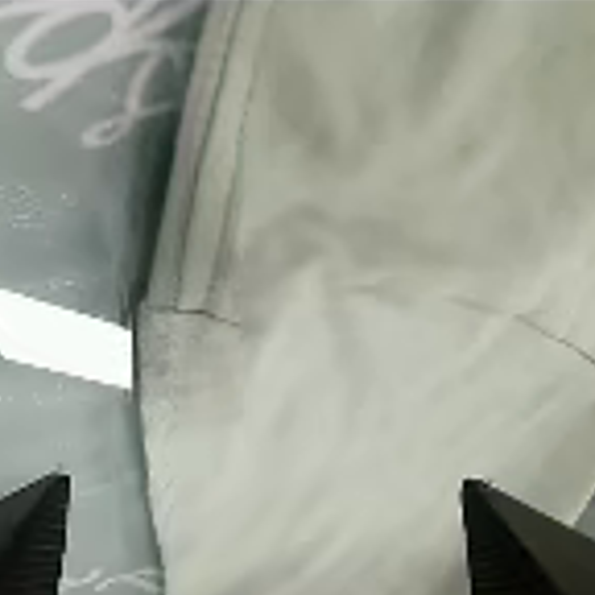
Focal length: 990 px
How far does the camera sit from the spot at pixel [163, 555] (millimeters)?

251 millimeters.

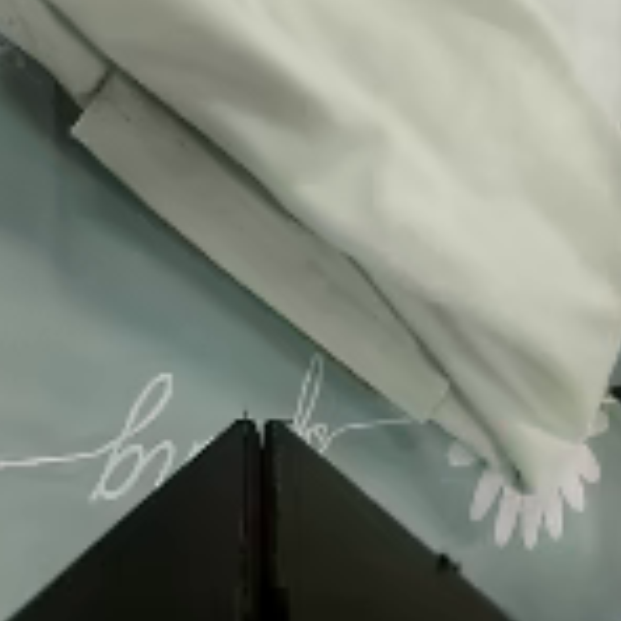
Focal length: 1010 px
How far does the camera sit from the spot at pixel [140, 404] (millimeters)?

309 millimeters.

